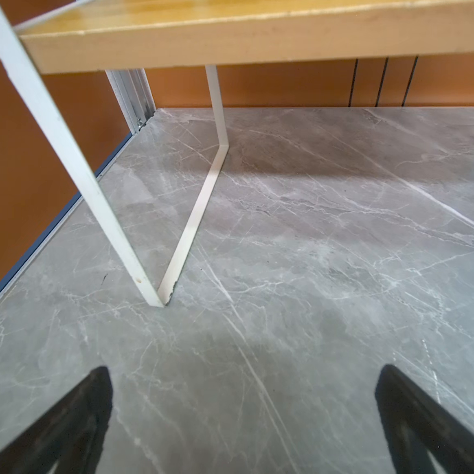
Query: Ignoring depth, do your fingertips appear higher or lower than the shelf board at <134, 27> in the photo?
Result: Lower
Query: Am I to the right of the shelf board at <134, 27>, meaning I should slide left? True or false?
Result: True
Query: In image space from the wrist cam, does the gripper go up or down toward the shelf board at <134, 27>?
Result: Up
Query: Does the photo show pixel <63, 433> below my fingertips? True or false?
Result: True
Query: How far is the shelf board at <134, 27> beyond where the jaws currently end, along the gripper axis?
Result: 3.8cm
